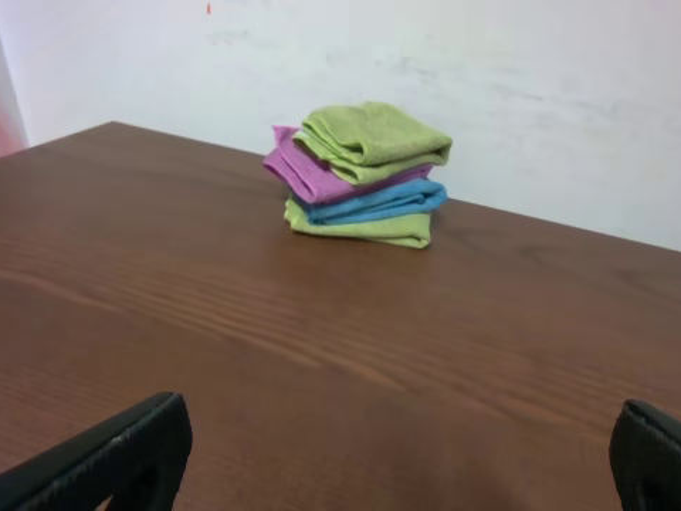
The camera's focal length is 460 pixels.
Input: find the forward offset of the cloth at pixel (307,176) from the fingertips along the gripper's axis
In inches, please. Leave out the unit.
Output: 14.4
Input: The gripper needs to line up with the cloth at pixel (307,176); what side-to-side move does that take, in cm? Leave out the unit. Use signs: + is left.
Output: 8.9
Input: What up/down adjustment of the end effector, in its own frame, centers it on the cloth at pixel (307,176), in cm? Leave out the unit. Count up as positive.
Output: -5.5
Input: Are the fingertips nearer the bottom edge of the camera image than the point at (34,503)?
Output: no
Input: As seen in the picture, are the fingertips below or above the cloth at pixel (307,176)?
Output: below
